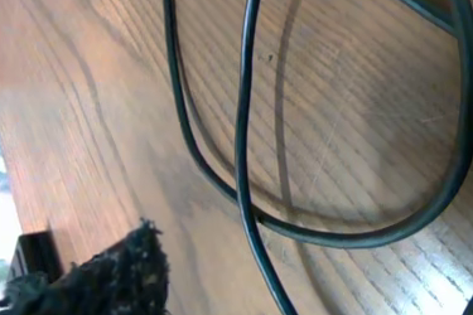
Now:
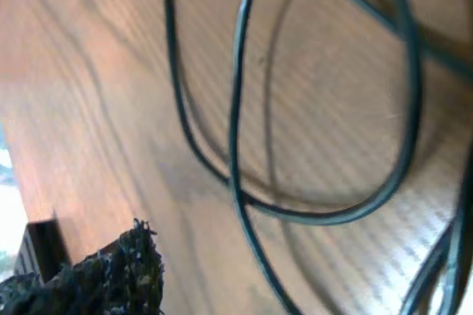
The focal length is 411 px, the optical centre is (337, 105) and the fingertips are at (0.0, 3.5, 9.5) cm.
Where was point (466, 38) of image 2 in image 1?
out of view
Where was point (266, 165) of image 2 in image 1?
[278, 176]
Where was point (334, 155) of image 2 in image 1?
[355, 164]
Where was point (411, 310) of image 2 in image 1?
out of view
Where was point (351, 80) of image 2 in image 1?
[375, 77]
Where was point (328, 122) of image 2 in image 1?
[348, 126]
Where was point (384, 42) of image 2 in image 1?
[415, 31]
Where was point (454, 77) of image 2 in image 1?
out of view
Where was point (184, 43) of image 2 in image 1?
[185, 40]
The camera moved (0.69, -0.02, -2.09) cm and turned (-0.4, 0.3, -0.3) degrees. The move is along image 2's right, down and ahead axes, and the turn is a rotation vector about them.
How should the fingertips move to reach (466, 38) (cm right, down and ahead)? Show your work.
In image 1: out of view, so can't triangulate
Depth by eye ≈ 12.5 cm
Right of the camera = (x − centre x) × depth ÷ focal length = (466 − 337) × 12.5 ÷ 411 = 3.9 cm
Down from the camera = (y − centre y) × depth ÷ focal length = (38 − 105) × 12.5 ÷ 411 = -2.0 cm
Offset = (right, down, depth) − fingertips = (3.9, -2.0, 12.5) − (0.0, 3.5, 9.5) = (3.9, -5.5, 3.0) cm
Is that point where the fingertips would close? no
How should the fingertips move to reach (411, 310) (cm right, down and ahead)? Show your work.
In image 1: out of view, so can't triangulate
Depth by eye ≈ 13.3 cm
Right of the camera = (x − centre x) × depth ÷ focal length = (411 − 337) × 13.3 ÷ 411 = 2.4 cm
Down from the camera = (y − centre y) × depth ÷ focal length = (310 − 105) × 13.3 ÷ 411 = 6.6 cm
Offset = (right, down, depth) − fingertips = (2.4, 6.6, 13.3) − (0.0, 3.5, 9.5) = (2.4, 3.1, 3.8) cm
Is that point where the fingertips would close? no
